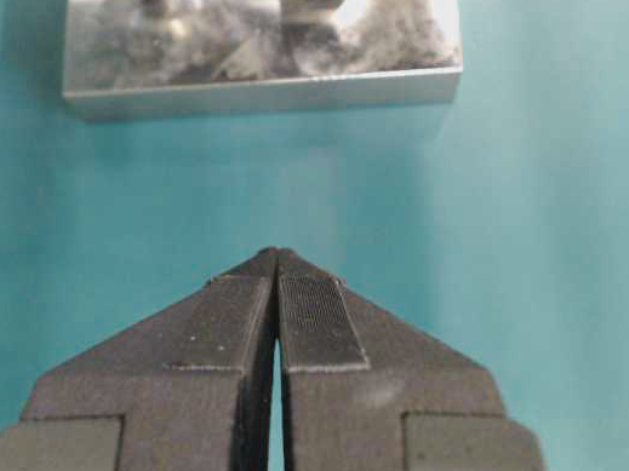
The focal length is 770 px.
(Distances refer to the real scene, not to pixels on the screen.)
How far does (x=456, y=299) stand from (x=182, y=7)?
0.496 feet

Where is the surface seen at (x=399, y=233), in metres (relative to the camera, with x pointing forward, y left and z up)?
(0.287, -0.031, 0.001)

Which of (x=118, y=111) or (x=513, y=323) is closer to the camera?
(x=513, y=323)

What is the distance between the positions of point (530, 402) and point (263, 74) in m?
0.15

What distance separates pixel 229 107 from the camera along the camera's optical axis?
0.981 ft

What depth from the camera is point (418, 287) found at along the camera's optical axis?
28.1cm

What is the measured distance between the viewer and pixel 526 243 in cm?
28.3

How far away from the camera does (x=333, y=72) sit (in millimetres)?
285

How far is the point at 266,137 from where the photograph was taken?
0.30 m

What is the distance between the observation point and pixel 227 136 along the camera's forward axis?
0.30m

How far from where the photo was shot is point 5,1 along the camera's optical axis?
12.87 inches

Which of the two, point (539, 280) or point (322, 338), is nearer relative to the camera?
point (322, 338)

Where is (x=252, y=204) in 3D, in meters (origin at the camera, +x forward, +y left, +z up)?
(0.294, 0.024, 0.012)

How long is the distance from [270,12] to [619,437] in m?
0.20

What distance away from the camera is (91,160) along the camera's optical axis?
0.995ft

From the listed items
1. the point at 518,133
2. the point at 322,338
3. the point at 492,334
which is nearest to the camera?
the point at 322,338

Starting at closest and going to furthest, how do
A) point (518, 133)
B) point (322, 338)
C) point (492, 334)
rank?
point (322, 338) < point (492, 334) < point (518, 133)

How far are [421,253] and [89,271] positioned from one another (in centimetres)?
12.5

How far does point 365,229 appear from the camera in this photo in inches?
11.36

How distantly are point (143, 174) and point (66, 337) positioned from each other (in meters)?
0.07

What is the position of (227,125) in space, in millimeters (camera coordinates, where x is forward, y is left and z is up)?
(304, 34, 44)

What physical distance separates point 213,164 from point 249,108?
0.03m
